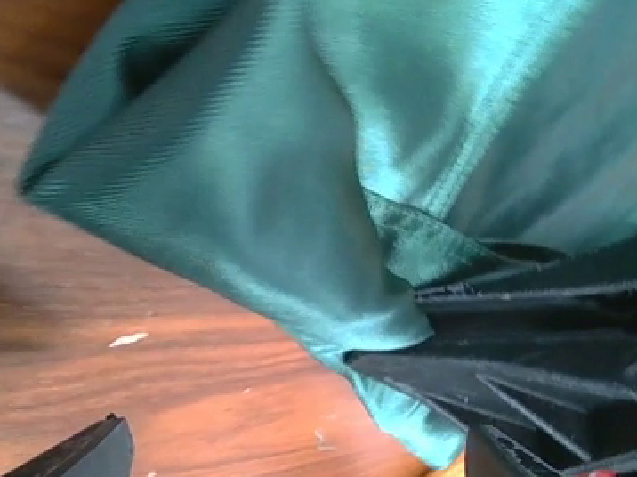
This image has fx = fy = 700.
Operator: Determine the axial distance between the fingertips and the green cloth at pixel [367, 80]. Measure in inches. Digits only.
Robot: 1.8
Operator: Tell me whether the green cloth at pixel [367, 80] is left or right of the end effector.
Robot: right
